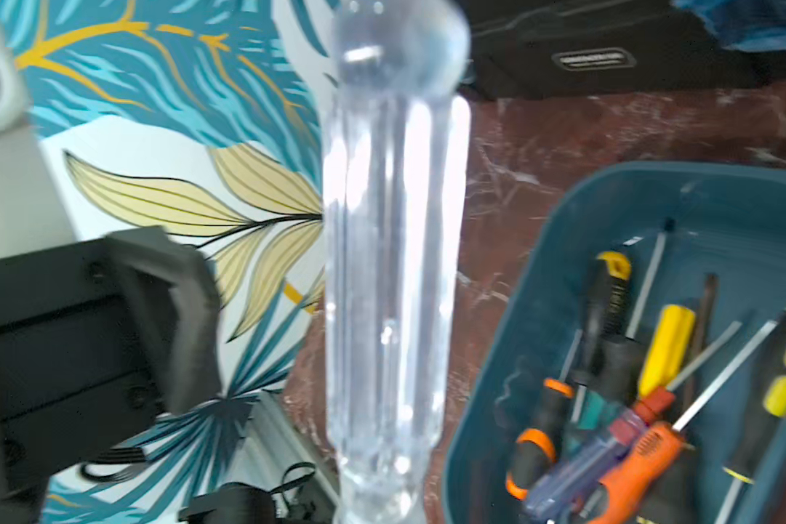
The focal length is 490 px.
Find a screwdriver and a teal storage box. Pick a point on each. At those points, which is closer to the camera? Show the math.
Screwdriver: at (534, 455), depth ~ 33.1 cm
Teal storage box: at (766, 231), depth ~ 26.6 cm
Comparison: 26.6 < 33.1
Answer: teal storage box
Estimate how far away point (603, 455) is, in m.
0.280
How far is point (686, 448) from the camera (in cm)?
26.7
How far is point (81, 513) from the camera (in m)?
0.670
